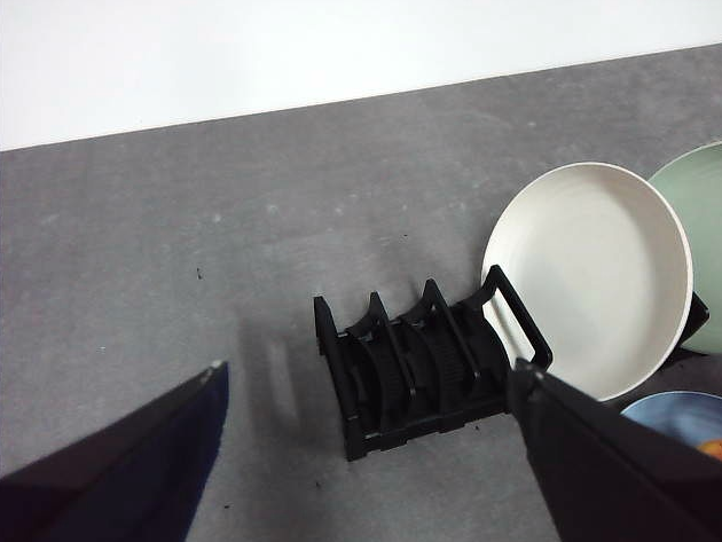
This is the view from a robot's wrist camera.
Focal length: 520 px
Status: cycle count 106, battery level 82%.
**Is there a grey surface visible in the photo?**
Yes, there is.

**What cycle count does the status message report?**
The status message reports a cycle count of 106.

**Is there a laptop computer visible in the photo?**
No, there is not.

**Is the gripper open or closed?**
It is open.

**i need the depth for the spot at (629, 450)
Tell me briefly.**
Estimated at 84mm.

